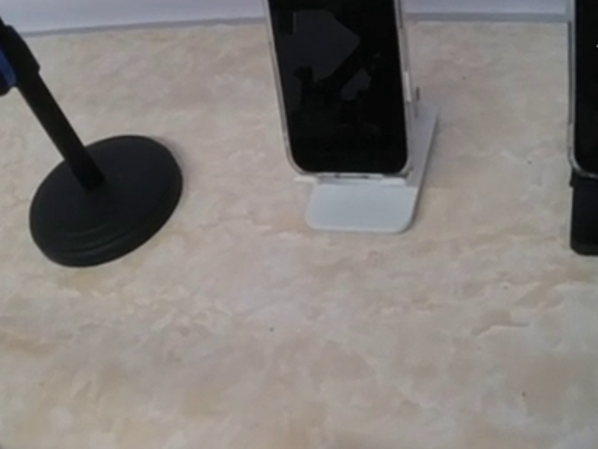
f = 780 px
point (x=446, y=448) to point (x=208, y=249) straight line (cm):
20
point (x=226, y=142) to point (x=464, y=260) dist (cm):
20
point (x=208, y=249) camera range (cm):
48
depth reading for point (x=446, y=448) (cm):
35
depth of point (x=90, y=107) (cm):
63
